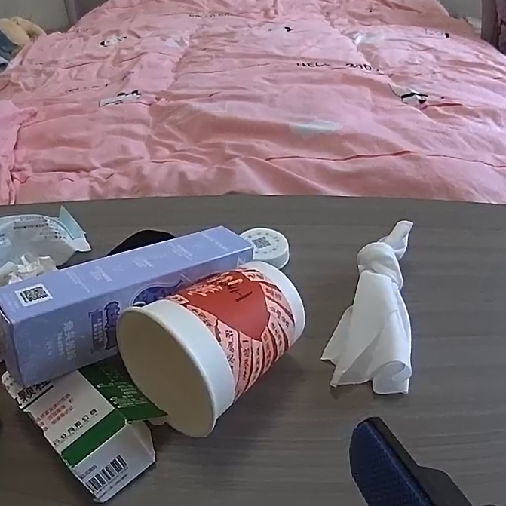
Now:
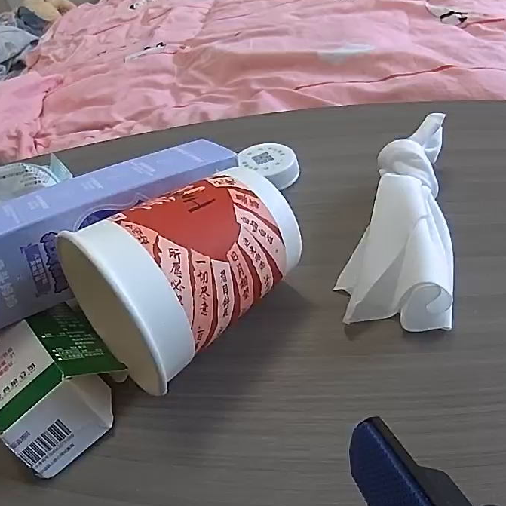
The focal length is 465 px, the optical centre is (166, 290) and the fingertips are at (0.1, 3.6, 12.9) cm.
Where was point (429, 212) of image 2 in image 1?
[397, 305]
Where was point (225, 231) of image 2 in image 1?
[260, 318]
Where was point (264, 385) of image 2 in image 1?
[274, 430]
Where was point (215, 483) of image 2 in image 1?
[241, 503]
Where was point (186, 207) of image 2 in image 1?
[233, 297]
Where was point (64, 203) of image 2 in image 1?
[124, 278]
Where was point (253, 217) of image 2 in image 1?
[277, 307]
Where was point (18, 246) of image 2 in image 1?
[87, 311]
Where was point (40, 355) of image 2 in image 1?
[100, 402]
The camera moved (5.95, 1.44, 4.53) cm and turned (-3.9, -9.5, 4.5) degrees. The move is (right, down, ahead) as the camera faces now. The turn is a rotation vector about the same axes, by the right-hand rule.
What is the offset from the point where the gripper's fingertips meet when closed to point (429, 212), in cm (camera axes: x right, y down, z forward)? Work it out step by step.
Same point in image 1: (397, 305)
Lens distortion: large, but it mostly cancels out here
Corrected for the turn = (397, 305) rotated by (3.9, 9.5, -4.5) degrees = (502, 250)
Shift in x = 502 − 429 = 73 px
Pixels from centre = 502 − 166 = 336 px
Depth = (focal length × move right − pixels from centre × move ahead) ÷ shift = (465 × 5.95 − 336 × 4.53) ÷ 73 = (2766.75 − 1522.08) ÷ 73 = 1244.67 ÷ 73 = 17.1 cm
Right of the camera ≈ 11.1 cm
Down from the camera ≈ -3.3 cm
From the fingertips = (right, down, depth) − fingertips = (11.1, -3.3, 17.1) − (0.1, 3.6, 12.9) = (11.0, -6.9, 4.2) cm
Between the fingers? no
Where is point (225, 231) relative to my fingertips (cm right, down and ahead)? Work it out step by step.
Same point in image 1: (260, 318)
Lens distortion: small
Corrected for the turn = (260, 318) rotated by (3.9, 9.5, -4.5) degrees = (344, 276)
Shift in x = 344 − 225 = 119 px
Pixels from centre = 344 − 166 = 178 px
Depth = (focal length × move right − pixels from centre × move ahead) ÷ shift = (465 × 5.95 − 178 × 4.53) ÷ 119 = (2766.75 − 806.34) ÷ 119 = 1960.41 ÷ 119 = 16.5 cm
Right of the camera = (x − centre x) × depth ÷ focal length = (225 − 166) × 16.5 ÷ 465 = 2.1 cm
Down from the camera = (y − centre y) × depth ÷ focal length = (231 − 290) × 16.5 ÷ 465 = -2.1 cm
From the fingertips = (right, down, depth) − fingertips = (2.1, -2.1, 16.5) − (0.1, 3.6, 12.9) = (2.0, -5.7, 3.6) cm
Between the fingers? no
